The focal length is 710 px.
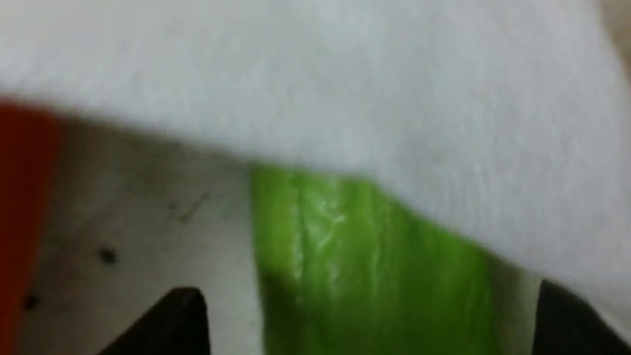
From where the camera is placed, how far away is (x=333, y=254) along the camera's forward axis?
0.132 metres

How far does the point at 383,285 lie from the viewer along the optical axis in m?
0.131

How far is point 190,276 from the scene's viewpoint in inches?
5.83

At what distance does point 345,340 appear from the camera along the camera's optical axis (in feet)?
0.428

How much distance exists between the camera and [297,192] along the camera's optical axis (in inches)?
5.30

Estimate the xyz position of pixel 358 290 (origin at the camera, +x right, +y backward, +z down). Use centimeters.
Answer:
(0.8, -13.1, 2.1)

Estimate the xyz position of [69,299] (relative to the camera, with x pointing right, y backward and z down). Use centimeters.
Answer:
(-5.0, -14.6, 2.5)

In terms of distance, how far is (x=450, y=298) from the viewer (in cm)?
13.2

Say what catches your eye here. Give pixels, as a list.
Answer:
- bag (383, 55)

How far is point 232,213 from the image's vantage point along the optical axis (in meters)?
0.149

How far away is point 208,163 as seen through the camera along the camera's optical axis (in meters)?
0.149
